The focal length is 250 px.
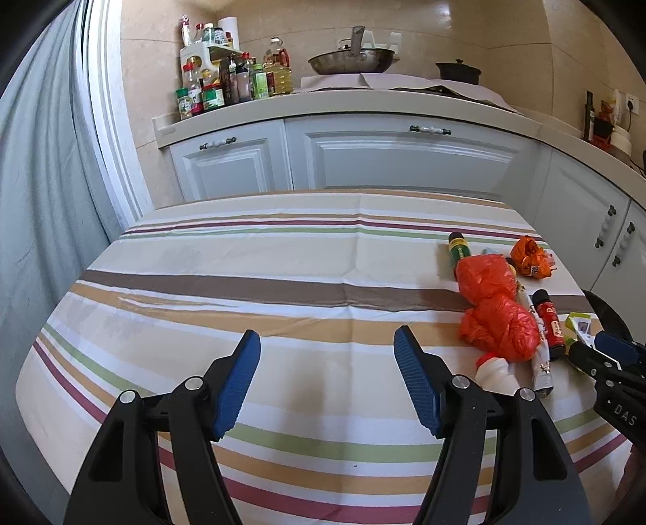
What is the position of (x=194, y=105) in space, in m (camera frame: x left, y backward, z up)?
(0.409, -0.561, 0.517)

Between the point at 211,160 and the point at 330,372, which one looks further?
the point at 211,160

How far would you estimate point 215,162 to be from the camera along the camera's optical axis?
0.64 meters

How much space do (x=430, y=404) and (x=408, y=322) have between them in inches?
4.89

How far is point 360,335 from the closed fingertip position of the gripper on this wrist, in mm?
62

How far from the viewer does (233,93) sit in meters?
0.58

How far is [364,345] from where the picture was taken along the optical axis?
17.8 centimetres

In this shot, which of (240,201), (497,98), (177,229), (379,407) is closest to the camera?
(379,407)

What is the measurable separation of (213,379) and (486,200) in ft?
1.56

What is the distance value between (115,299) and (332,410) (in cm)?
29.4

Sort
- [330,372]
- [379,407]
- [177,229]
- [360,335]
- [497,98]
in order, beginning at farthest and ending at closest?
[497,98]
[177,229]
[360,335]
[330,372]
[379,407]

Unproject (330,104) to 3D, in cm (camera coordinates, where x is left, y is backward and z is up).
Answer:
(-1.1, -52.7, 42.4)

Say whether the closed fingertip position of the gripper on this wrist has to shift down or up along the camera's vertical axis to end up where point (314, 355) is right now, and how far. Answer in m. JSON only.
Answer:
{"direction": "down", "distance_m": 0.027}

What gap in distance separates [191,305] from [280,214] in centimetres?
19.0

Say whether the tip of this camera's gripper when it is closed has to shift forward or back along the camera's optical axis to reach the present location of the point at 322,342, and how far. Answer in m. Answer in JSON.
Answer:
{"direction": "forward", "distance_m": 0.051}

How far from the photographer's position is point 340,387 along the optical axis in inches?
6.00

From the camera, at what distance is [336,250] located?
27.3 cm

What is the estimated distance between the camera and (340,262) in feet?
0.84

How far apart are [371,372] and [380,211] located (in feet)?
0.81

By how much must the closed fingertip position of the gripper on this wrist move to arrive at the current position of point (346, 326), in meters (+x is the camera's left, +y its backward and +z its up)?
(-0.016, -0.062, -0.009)

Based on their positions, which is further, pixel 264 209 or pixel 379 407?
pixel 264 209

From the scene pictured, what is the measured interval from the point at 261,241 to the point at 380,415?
0.24 meters

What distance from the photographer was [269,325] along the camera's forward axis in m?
0.20

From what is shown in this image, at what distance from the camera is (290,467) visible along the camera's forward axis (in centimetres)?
11.0

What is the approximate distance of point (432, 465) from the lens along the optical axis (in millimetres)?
103

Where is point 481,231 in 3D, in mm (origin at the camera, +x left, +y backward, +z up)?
(-214, -291, 55)

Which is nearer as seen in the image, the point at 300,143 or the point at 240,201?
the point at 240,201
